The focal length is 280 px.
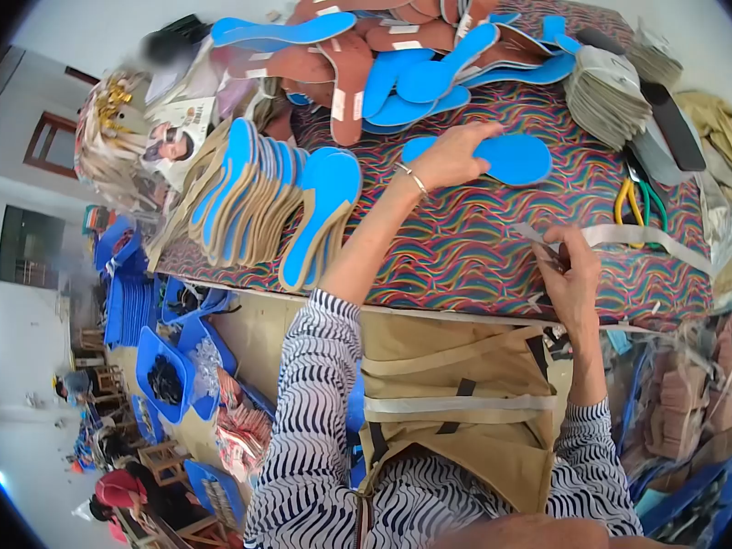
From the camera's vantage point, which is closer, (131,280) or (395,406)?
(395,406)

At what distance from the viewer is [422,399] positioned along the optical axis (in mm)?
430

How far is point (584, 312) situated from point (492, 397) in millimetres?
223

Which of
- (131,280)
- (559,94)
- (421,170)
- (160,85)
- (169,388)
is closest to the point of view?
(421,170)

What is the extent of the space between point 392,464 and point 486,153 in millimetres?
435

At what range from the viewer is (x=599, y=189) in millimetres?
291

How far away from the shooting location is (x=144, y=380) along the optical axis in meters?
1.34

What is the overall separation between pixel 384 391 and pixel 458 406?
133mm

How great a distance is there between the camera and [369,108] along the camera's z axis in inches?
15.83

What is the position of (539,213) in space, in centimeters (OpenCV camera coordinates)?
(24.4, -8.6, 33.6)

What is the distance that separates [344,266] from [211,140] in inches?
21.54

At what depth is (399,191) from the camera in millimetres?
293

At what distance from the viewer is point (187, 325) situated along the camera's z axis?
1.48 meters

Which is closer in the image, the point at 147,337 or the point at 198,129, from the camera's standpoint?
the point at 198,129

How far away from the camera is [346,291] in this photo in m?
0.31

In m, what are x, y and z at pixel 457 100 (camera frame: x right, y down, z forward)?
(0.135, -0.261, 0.346)

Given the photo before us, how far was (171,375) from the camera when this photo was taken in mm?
1375

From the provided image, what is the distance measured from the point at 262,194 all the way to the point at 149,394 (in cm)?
181.8

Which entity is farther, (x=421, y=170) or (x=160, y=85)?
(x=160, y=85)

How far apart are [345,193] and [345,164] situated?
1.70 inches

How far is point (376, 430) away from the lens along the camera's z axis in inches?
17.67

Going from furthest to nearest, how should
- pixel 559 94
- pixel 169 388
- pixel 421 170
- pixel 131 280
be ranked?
pixel 131 280
pixel 169 388
pixel 559 94
pixel 421 170

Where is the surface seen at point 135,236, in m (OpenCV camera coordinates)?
(-1.791, -0.285, 1.618)
